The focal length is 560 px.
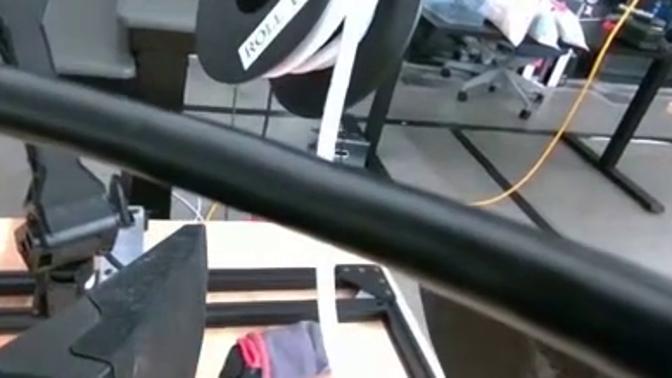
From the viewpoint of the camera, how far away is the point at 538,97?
12.200ft

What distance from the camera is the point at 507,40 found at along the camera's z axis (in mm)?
2075

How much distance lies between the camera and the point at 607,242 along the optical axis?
252.2 cm

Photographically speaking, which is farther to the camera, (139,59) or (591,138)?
(591,138)

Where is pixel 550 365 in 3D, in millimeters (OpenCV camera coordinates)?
(25, 20, 70)

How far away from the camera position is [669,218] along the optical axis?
2.848m

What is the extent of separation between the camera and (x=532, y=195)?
2.731 meters

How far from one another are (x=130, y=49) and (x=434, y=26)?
4.729 ft

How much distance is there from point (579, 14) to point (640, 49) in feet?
0.885

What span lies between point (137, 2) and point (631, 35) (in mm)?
2289

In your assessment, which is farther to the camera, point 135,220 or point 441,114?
point 441,114

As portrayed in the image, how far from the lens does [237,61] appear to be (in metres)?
0.160

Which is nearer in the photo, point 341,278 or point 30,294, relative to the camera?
point 30,294

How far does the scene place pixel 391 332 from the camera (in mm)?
680

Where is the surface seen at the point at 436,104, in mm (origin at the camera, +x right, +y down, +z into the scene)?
(582, -512, 3425)

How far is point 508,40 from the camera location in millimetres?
2076

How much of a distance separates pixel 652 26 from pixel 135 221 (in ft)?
8.232
